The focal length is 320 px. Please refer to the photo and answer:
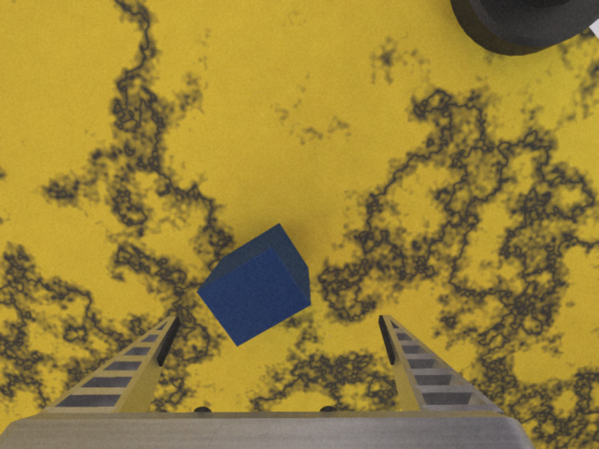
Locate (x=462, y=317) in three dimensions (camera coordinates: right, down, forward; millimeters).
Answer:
(119, 68, 231)

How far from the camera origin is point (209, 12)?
18.9 cm

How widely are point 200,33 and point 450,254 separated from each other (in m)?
0.22

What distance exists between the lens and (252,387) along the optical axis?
0.24 metres

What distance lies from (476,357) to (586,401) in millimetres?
97

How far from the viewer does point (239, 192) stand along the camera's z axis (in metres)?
0.21

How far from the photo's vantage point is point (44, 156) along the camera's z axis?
20.7 cm

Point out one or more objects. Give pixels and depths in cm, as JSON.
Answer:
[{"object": "block", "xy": [257, 285], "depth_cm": 16.4}]

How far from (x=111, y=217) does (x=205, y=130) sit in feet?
0.29

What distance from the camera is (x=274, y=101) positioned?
0.20 metres

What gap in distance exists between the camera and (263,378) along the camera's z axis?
0.797 ft

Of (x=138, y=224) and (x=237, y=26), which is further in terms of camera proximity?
(x=138, y=224)

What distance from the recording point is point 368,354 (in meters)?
0.24

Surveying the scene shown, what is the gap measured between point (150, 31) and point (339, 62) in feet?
0.38

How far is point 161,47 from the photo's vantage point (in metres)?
0.19

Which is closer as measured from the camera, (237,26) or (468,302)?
(237,26)

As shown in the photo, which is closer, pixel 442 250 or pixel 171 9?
pixel 171 9

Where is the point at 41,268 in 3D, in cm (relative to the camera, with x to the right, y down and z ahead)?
(-18.2, 3.1, 22.4)
